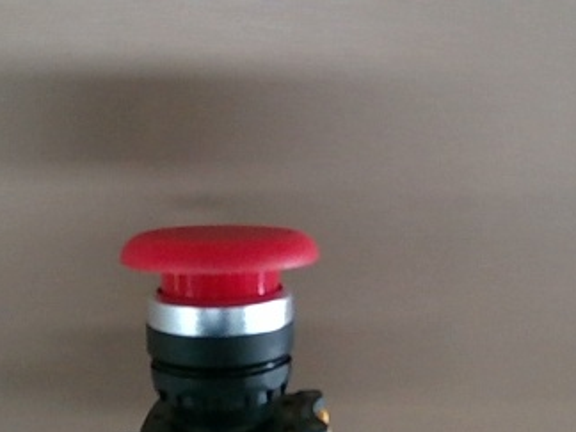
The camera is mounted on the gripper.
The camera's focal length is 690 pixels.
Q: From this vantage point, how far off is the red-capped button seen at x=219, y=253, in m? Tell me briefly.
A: I'd estimate 0.131 m.
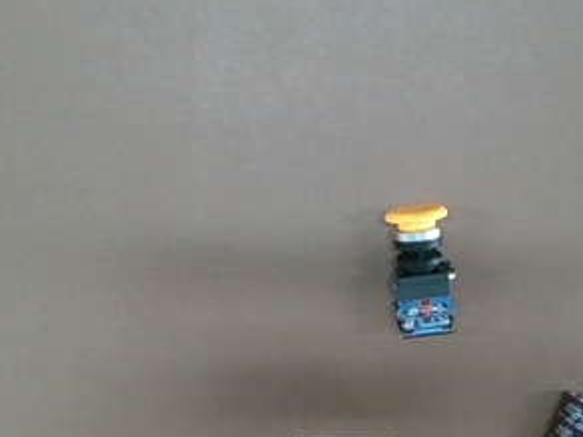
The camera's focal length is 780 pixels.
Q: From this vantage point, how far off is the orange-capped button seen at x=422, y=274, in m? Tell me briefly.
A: I'd estimate 0.477 m.
